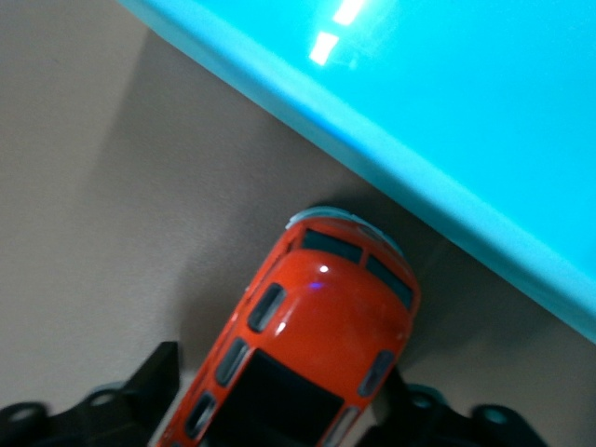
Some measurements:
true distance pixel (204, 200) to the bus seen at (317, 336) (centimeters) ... 7.7
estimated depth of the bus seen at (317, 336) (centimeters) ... 9.2
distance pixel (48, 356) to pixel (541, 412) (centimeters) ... 20.4
